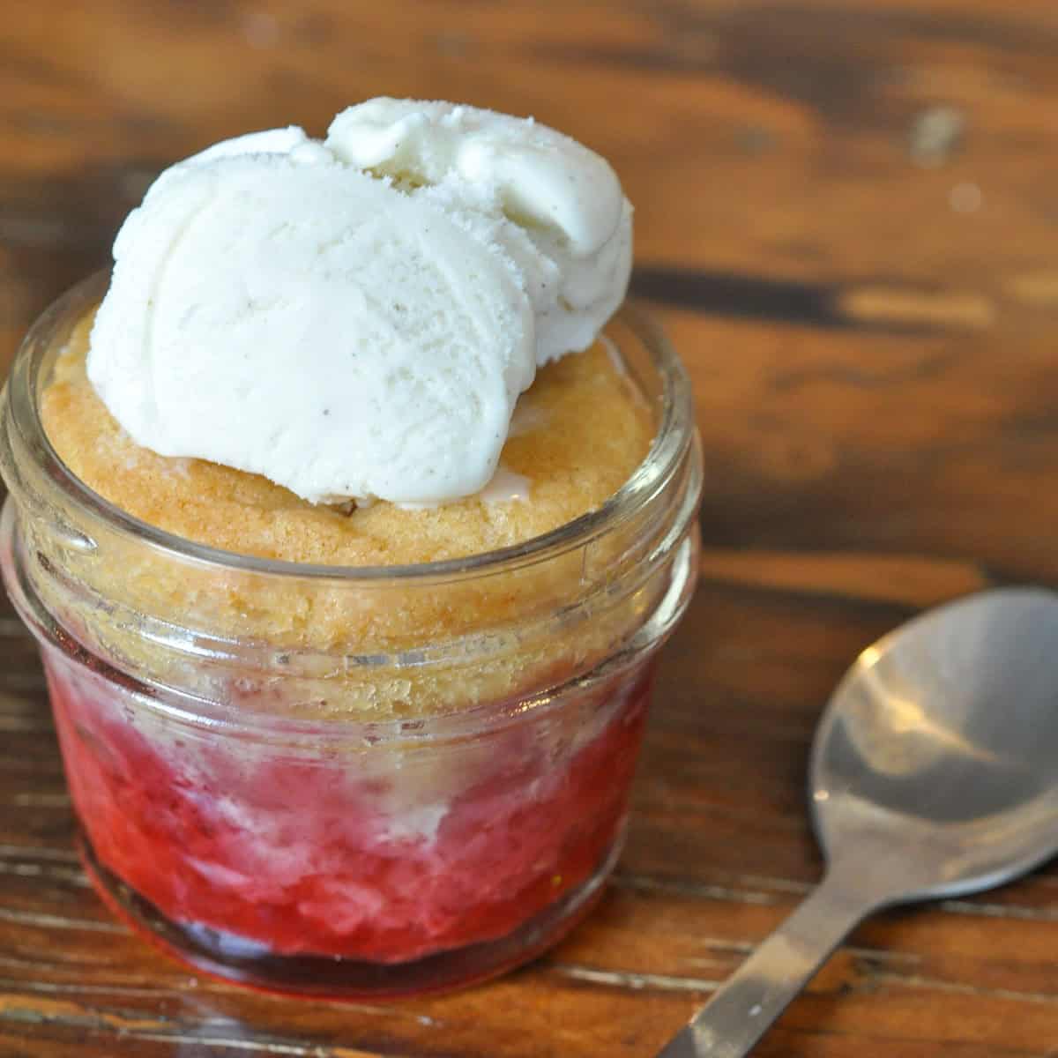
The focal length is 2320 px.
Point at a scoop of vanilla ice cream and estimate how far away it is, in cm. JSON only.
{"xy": [359, 298], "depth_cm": 22.6}
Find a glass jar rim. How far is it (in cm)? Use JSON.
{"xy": [420, 571], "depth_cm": 22.3}
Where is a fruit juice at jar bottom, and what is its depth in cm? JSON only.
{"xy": [349, 824], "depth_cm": 23.8}
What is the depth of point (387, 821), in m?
0.238
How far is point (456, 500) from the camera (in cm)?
23.2
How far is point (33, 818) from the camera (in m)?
0.275
